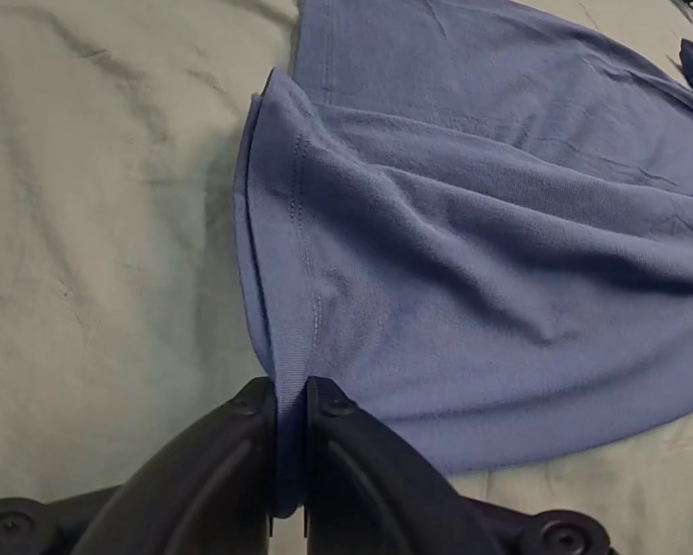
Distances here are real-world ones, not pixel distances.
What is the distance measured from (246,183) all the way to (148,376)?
0.084m

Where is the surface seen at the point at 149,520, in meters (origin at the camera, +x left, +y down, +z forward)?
(0.031, 0.043, 0.051)

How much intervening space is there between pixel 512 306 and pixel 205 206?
135mm

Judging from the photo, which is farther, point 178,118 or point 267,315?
point 178,118

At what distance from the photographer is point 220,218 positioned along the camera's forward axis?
0.148 metres

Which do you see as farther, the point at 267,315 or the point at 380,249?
the point at 380,249

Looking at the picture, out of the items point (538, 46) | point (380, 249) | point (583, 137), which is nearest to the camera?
point (380, 249)

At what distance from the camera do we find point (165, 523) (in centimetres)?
5.2

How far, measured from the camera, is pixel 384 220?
14.1 cm

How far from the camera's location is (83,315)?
0.410ft

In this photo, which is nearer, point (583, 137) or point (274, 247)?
point (274, 247)

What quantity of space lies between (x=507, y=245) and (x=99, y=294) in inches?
6.70

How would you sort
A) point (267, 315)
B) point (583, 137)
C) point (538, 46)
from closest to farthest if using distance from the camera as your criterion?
1. point (267, 315)
2. point (583, 137)
3. point (538, 46)

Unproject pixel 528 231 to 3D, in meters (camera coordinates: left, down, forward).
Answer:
(-0.079, -0.018, 0.153)

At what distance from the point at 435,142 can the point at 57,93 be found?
209 millimetres

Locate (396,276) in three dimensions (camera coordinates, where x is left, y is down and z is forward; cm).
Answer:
(-1.9, 0.0, 14.7)

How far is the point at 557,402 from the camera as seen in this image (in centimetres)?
14.5

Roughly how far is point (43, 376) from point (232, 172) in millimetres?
119

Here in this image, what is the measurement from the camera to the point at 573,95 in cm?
22.1

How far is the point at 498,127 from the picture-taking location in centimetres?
18.9

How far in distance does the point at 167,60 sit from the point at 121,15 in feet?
0.235

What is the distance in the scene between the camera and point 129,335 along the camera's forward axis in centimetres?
12.7

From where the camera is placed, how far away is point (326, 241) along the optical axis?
0.472 feet
